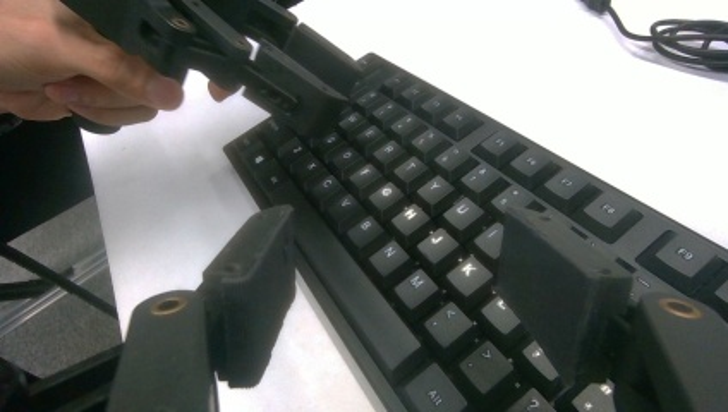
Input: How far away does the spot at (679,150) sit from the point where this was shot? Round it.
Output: About 18 centimetres.
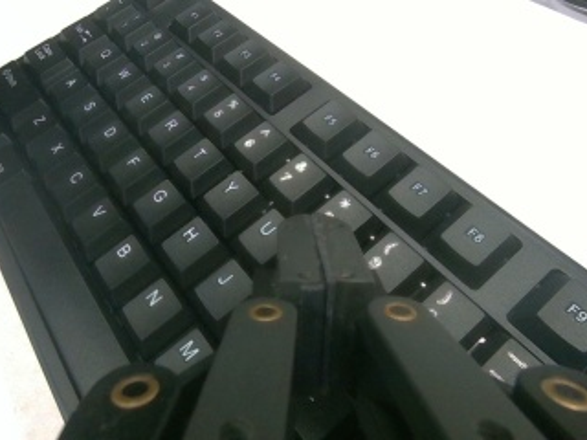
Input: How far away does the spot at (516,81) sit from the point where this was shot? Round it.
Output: About 16 centimetres.
